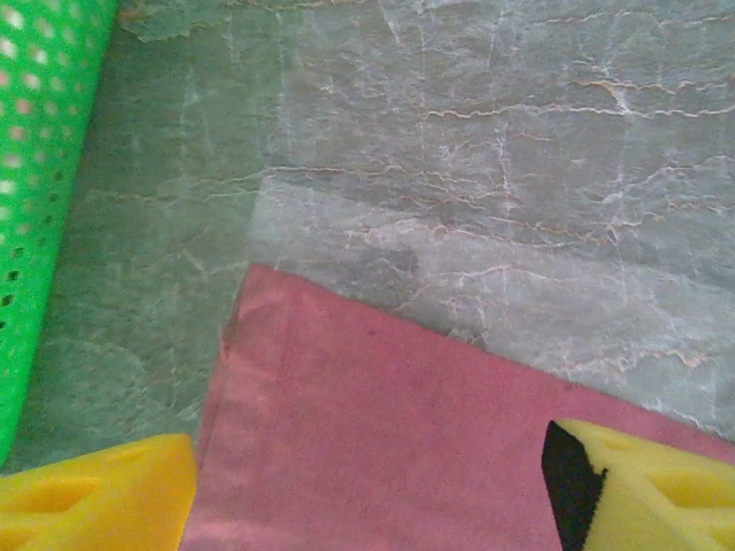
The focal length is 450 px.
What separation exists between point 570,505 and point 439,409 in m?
0.080

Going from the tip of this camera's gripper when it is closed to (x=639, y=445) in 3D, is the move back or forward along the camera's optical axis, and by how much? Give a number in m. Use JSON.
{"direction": "back", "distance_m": 0.017}

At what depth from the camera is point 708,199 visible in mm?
158

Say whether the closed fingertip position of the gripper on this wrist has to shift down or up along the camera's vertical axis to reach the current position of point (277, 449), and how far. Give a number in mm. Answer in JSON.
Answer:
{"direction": "down", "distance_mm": 28}

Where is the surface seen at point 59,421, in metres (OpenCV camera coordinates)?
(-0.113, 0.054, 0.166)

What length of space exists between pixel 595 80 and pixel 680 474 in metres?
0.139

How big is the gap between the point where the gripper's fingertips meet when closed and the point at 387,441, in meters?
0.074

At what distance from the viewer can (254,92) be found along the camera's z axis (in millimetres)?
164

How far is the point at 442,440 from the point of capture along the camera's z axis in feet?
0.530

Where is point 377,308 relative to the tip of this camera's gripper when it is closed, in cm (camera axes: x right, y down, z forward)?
(0.4, -2.3, 6.9)

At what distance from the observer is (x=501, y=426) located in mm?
161

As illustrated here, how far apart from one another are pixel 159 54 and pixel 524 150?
13.8cm

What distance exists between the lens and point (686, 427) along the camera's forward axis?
159 mm

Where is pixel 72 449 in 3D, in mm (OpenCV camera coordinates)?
(-107, 64, 166)

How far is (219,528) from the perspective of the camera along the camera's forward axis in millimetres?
165

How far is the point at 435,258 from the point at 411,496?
0.086 meters

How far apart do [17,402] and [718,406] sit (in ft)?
0.805

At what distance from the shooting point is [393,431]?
6.39 inches

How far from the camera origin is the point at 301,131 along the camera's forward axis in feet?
0.535

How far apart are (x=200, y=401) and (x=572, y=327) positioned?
13.7cm

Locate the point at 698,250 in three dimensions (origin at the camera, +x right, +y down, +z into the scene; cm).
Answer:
(11.9, -0.9, 15.8)

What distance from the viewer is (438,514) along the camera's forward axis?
0.162m
